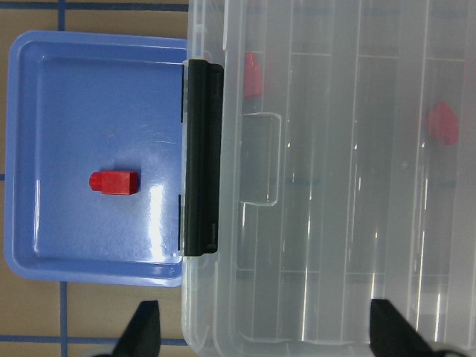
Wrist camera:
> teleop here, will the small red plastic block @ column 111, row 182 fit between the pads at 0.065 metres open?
Yes
